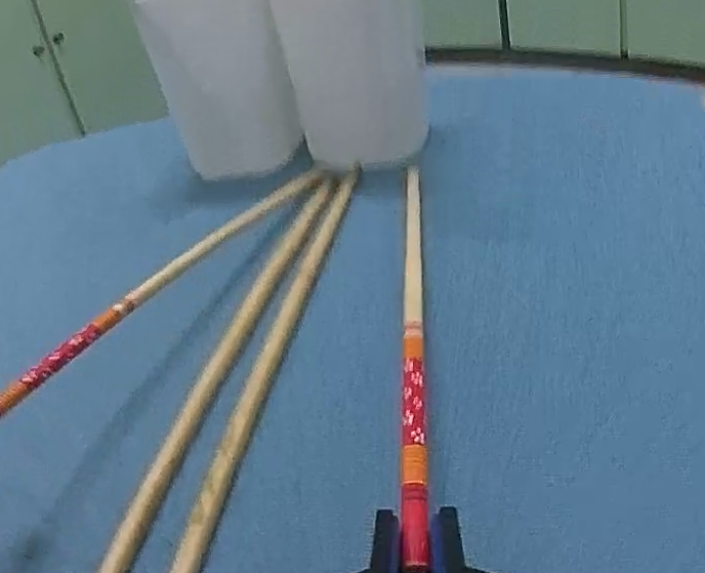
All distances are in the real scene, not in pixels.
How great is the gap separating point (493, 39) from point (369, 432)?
190.7 cm

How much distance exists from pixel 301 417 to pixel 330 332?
42mm

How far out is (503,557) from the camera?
5.95 inches

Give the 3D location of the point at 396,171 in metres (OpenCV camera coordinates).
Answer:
(0.022, -0.061, 0.329)

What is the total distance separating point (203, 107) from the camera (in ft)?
1.09

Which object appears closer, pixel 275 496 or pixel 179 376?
pixel 275 496

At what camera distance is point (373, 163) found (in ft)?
1.10

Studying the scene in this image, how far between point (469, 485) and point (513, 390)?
0.04 metres

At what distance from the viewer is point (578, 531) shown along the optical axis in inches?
5.98

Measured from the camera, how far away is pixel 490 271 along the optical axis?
24.8 cm

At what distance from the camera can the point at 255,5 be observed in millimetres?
292

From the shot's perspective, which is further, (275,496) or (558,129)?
(558,129)

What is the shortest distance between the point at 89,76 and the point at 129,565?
5.680ft

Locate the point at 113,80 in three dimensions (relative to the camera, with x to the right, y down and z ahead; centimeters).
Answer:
(-70.3, -61.4, 168.7)

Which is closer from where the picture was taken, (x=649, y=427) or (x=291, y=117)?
(x=649, y=427)

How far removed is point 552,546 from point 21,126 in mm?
1670

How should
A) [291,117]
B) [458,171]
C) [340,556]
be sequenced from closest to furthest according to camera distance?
[340,556], [458,171], [291,117]

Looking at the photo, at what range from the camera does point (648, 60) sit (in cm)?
164.4

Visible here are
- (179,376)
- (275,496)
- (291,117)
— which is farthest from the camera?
(291,117)

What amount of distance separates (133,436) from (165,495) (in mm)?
33

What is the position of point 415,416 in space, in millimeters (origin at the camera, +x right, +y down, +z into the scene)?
(16, 33, 156)

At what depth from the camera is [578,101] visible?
1.208 ft

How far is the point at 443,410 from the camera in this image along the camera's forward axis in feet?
0.64
